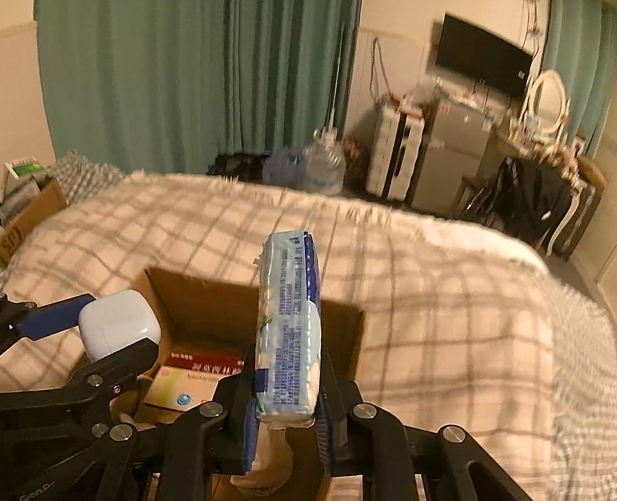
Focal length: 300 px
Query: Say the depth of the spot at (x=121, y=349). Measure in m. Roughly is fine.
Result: 0.12 m
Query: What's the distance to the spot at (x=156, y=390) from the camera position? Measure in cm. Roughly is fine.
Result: 22 cm
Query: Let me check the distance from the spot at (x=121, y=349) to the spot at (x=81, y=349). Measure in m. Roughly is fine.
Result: 0.21 m
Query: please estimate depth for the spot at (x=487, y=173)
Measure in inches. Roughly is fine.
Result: 68 in
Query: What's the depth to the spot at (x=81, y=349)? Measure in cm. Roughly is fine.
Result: 25 cm
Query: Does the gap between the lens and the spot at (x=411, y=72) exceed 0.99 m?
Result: yes
